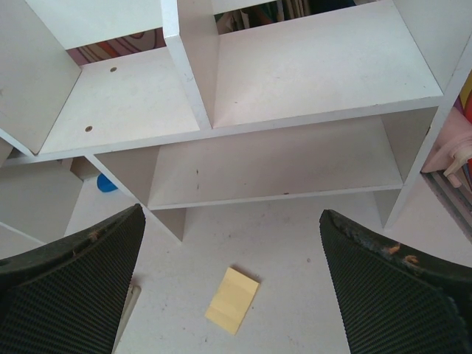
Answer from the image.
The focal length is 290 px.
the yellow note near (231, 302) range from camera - 408 mm
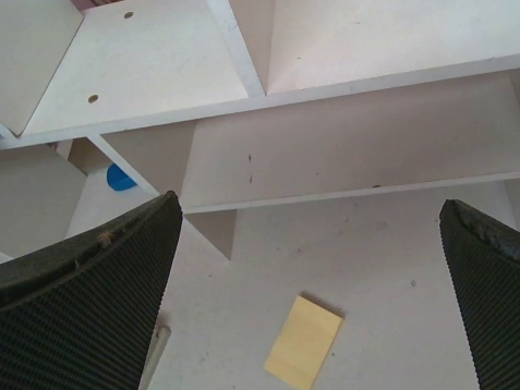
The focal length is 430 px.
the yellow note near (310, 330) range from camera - 418 mm
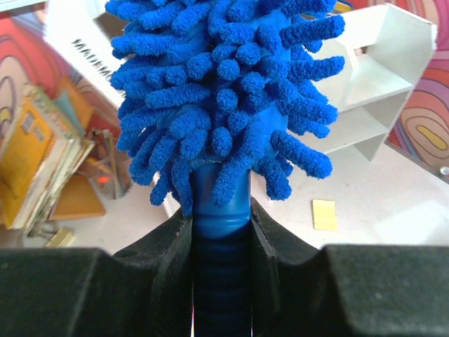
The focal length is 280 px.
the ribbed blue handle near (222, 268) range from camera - 108 mm
